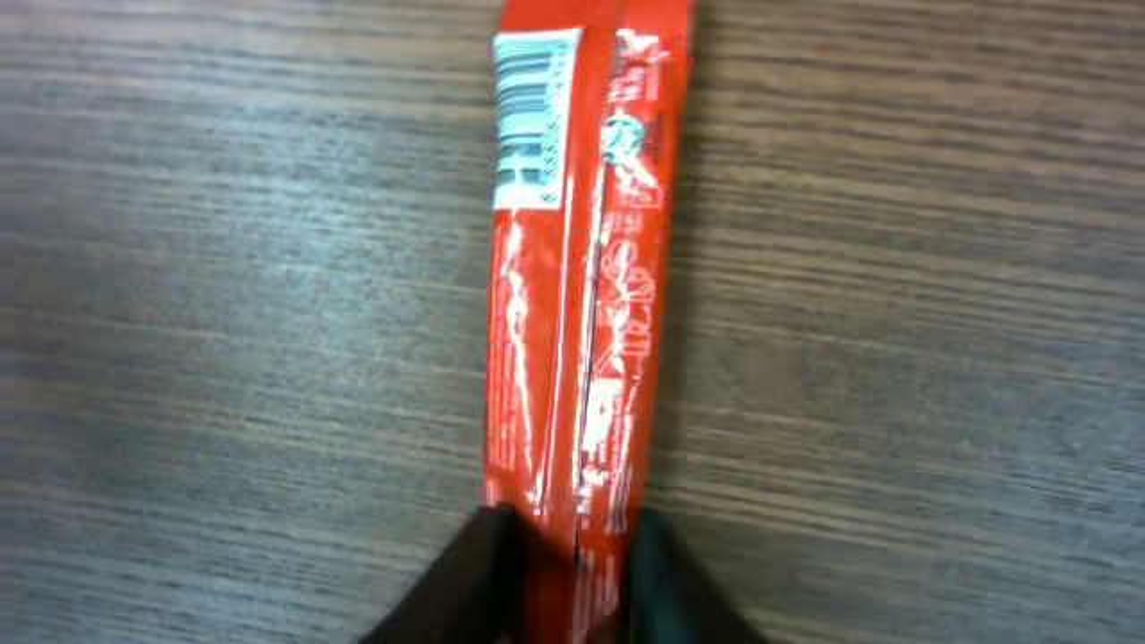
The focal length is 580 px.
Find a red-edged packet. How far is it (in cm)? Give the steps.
Position in the image: (591, 54)
Opposite edges: (489, 319), (661, 322)
Apparent size = sqrt((661 - 489)^2 + (322 - 319)^2) = 172 px
Actual size: about 2.7 cm
Distance from the camera = focal length * actual size / apparent size = 580 * 2.7 / 172 = 9.1 cm
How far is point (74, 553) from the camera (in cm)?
11.4
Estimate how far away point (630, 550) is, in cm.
8.9
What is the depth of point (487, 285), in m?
0.106
